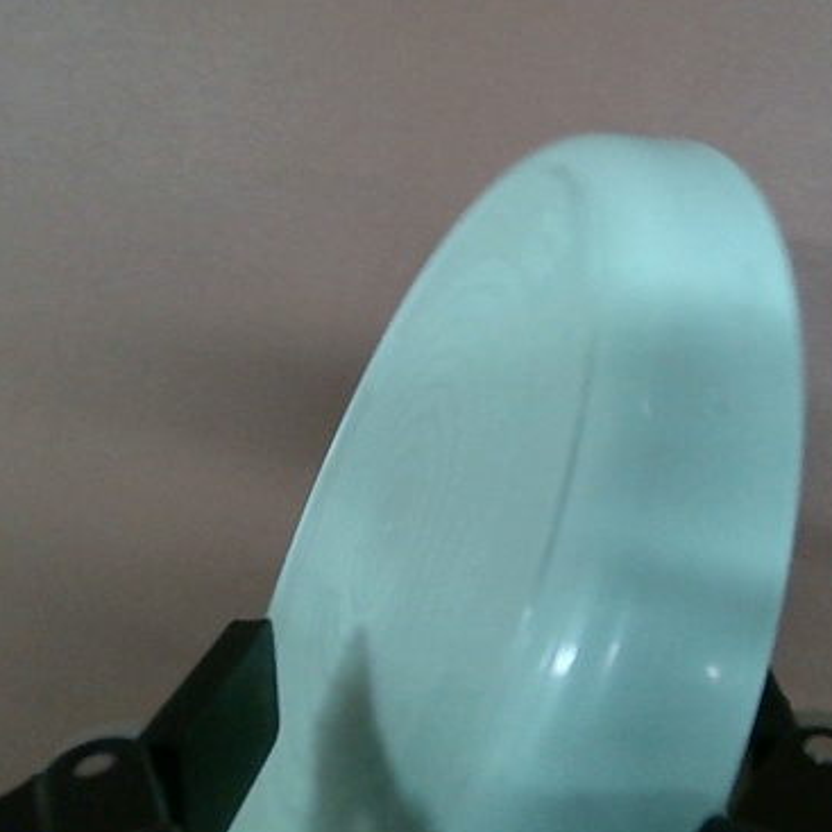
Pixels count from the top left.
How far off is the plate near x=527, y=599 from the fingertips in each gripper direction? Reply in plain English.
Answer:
To get to the plate: 0.8 cm to the right, 3.4 cm up and 5.8 cm back.
